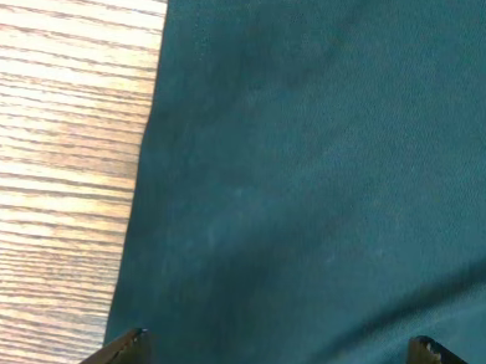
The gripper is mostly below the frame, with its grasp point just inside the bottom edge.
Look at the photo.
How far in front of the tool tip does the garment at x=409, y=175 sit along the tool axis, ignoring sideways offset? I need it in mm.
114 millimetres along the approach axis.
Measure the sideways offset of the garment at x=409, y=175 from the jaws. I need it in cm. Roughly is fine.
Something like 6 centimetres right.
